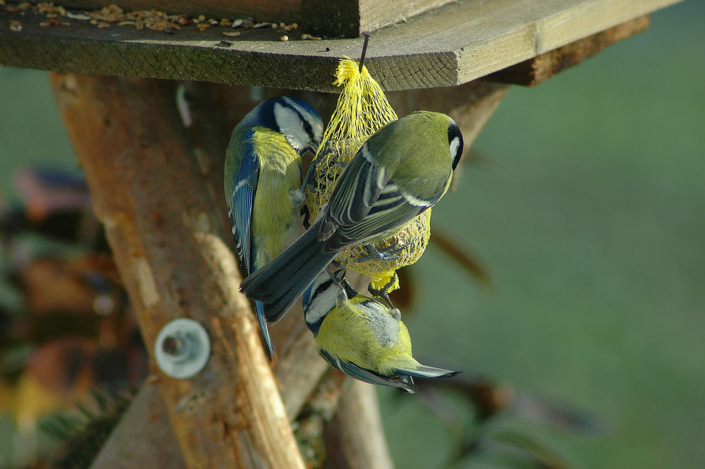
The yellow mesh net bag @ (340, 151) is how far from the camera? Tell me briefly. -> The depth of the yellow mesh net bag @ (340, 151) is 18.2 inches.
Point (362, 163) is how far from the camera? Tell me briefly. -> The depth of point (362, 163) is 17.3 inches.
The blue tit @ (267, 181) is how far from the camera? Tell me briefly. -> The depth of the blue tit @ (267, 181) is 19.5 inches.
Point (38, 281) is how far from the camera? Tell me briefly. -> The depth of point (38, 281) is 26.0 inches.
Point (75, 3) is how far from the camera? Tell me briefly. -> The depth of point (75, 3) is 21.4 inches.
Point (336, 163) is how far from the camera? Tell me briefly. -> The depth of point (336, 163) is 18.2 inches.
